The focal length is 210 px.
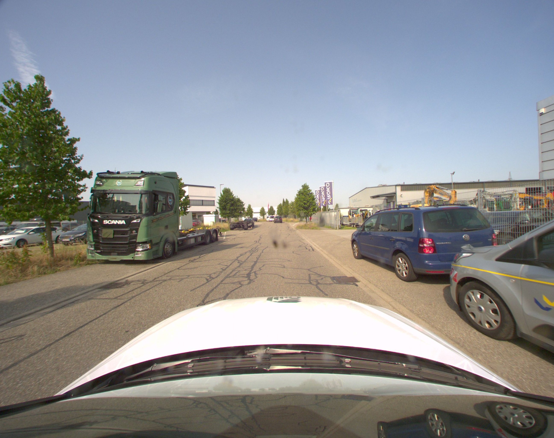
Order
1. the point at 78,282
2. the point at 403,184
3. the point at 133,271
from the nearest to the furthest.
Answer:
the point at 78,282 < the point at 133,271 < the point at 403,184

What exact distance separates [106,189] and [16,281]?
137 inches

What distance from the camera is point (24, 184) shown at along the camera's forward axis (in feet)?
21.4

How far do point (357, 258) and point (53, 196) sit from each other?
1129 centimetres

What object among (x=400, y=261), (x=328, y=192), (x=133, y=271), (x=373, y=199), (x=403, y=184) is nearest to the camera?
(x=400, y=261)

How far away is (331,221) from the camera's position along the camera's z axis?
26476mm

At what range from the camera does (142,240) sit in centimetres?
766

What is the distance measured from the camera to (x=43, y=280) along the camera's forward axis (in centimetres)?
580

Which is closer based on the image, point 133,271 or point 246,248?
point 133,271

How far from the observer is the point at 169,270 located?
6.87 metres

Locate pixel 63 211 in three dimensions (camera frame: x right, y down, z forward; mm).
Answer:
(-7526, -211, 7164)

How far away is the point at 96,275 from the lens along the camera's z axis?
249 inches

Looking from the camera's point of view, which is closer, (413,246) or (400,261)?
(413,246)

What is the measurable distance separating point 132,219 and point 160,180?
1.93 m

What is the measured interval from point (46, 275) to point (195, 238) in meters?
5.87

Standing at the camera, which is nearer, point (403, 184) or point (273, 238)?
point (273, 238)

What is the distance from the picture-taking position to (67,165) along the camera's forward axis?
7.41 m

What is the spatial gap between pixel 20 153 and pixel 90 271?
13.5ft

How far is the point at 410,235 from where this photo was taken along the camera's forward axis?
443 cm

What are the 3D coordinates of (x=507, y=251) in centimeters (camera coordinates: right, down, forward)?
(242, 35, 221)

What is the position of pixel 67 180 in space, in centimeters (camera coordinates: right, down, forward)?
(-808, -138, 783)

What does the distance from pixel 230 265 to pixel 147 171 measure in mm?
5873

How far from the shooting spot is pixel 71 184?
724cm
